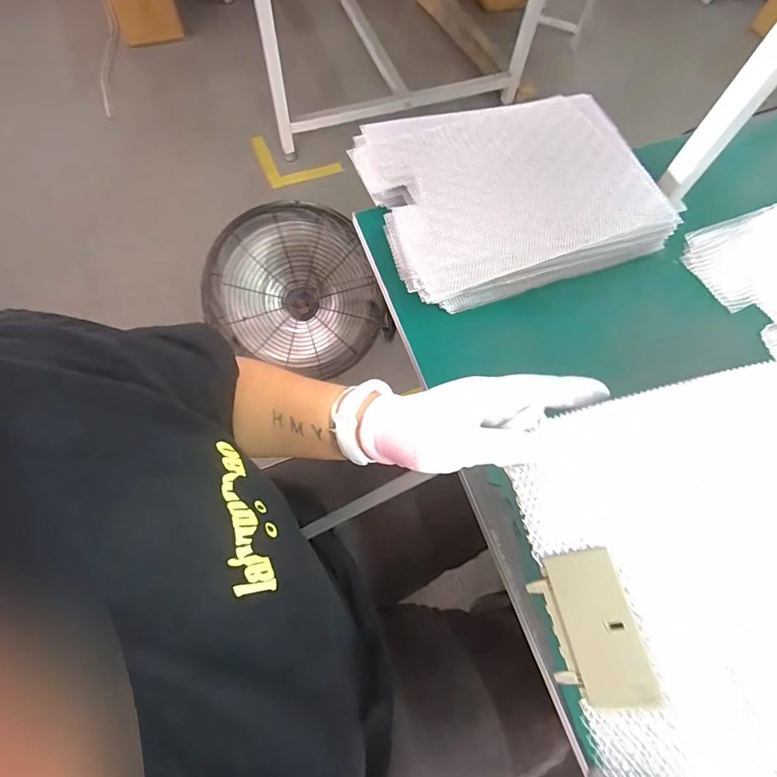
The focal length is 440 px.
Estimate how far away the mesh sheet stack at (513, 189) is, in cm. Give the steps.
Opposite edges: (394, 263), (657, 185)
Actual span ≈ 37.0 cm
Span in pixels = √((657 - 394)² + (263 - 185)²) = 274 px
Depth = focal length · actual span / span in pixels = 440 · 37.0 / 274 = 59.4 cm
